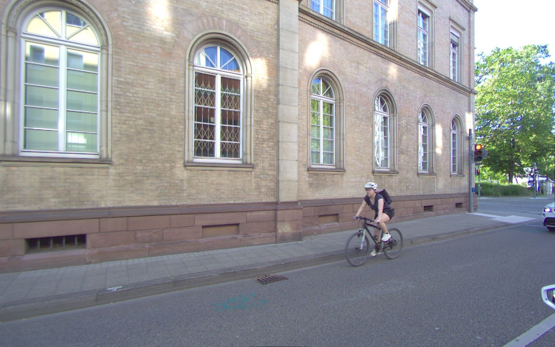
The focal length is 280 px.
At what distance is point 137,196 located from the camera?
5508 mm

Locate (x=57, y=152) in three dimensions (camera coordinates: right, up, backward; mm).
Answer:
(-3997, 403, -5108)

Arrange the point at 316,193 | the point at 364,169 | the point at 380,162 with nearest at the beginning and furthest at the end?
the point at 316,193
the point at 364,169
the point at 380,162

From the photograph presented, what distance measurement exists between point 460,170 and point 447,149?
1.77 m

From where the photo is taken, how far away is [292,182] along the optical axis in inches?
280

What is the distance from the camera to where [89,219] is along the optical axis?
5.07m

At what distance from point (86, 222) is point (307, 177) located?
5116 millimetres

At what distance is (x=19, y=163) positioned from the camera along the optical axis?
4.70 meters

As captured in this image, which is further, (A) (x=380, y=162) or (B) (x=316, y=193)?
(A) (x=380, y=162)

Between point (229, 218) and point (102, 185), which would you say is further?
point (229, 218)

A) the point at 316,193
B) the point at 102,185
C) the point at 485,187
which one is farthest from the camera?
the point at 485,187

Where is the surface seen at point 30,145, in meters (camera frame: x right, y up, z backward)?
(-4.63, 0.53, -5.29)

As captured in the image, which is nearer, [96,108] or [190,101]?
[96,108]

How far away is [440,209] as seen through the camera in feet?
41.1

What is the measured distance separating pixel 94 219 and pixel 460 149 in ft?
51.0

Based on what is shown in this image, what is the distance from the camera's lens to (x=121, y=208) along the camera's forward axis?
5.35m

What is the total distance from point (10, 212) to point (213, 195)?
11.0 feet

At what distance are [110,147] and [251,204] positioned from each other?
3026 mm

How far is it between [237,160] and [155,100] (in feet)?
6.93

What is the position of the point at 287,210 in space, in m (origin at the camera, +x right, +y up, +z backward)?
(0.19, -0.82, -6.91)

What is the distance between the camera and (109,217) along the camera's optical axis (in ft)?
17.2

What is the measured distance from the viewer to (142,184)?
219 inches

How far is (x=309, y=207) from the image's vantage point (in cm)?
781
